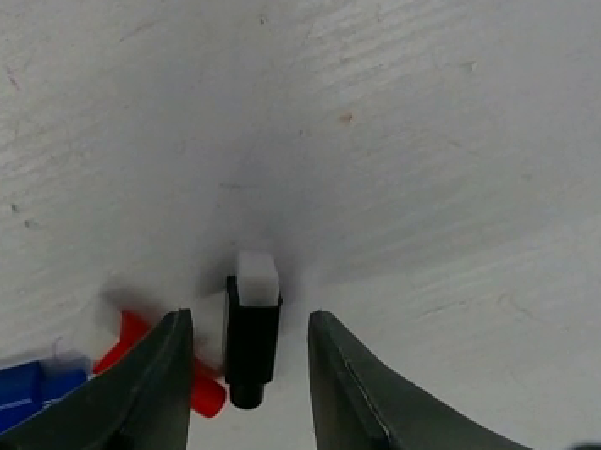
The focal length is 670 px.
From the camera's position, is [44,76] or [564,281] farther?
[564,281]

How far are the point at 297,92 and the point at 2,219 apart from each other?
69 millimetres

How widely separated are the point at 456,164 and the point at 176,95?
0.064m

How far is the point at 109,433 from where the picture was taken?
80mm

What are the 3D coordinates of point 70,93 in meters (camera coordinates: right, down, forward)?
(-0.046, -0.026, 0.130)

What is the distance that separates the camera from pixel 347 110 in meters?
0.142

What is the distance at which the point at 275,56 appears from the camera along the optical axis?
133 mm

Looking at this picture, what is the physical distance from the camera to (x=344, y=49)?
135 mm

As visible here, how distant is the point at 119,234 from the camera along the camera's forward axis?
5.78 inches

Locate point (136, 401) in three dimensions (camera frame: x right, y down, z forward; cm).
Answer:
(-2.3, 2.4, 9.1)

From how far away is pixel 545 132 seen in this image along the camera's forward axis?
152mm

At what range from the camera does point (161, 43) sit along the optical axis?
5.05 inches

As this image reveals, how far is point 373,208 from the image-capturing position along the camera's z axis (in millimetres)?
154

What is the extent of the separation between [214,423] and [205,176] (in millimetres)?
73

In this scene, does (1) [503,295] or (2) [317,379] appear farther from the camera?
(1) [503,295]

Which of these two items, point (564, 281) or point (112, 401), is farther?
point (564, 281)

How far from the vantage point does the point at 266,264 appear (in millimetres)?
152

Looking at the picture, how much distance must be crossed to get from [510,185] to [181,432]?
9.1cm

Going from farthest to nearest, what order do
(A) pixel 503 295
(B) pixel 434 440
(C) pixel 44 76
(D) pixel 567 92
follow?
1. (A) pixel 503 295
2. (D) pixel 567 92
3. (C) pixel 44 76
4. (B) pixel 434 440

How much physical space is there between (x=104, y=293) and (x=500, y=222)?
0.095 metres

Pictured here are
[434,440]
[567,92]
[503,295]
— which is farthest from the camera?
[503,295]

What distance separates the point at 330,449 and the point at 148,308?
6.6 cm

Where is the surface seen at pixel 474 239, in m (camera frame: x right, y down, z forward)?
(0.042, 0.003, 0.163)
